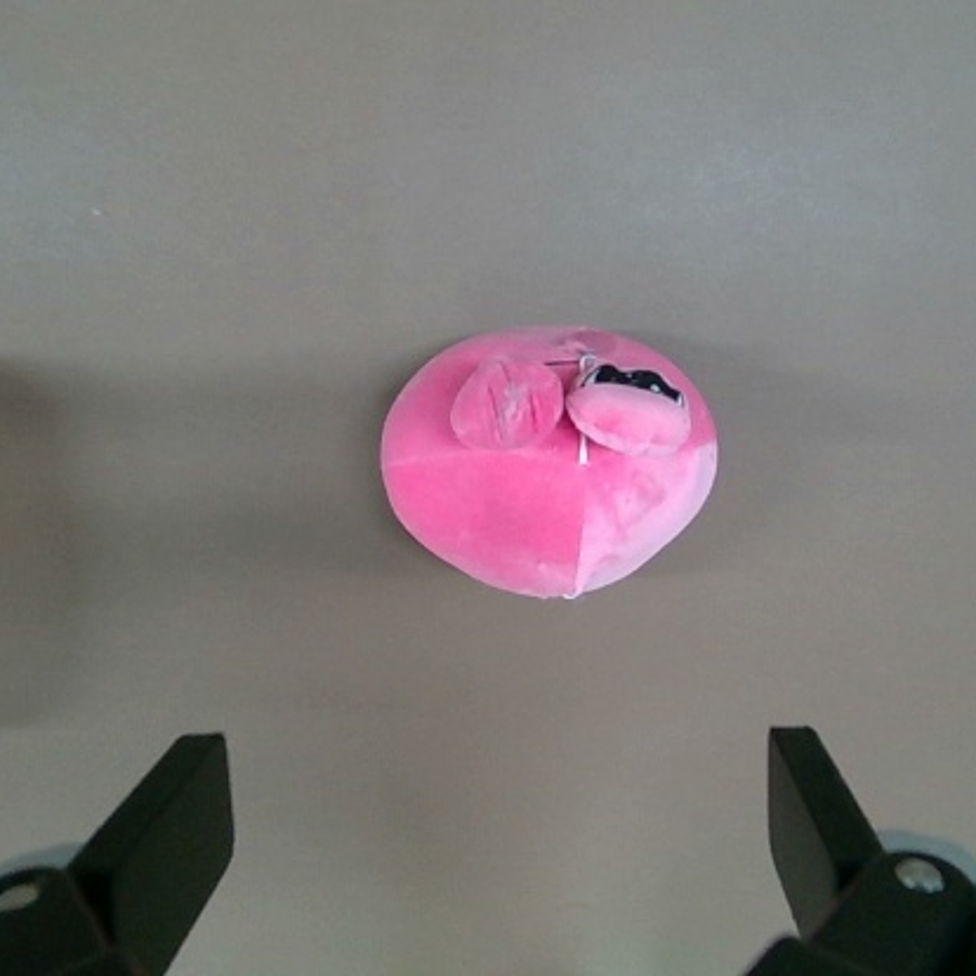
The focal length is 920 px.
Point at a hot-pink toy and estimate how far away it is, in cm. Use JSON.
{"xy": [548, 456], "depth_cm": 49.0}
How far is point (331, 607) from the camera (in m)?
0.603
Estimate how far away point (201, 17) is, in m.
0.539
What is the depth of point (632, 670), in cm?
61.1
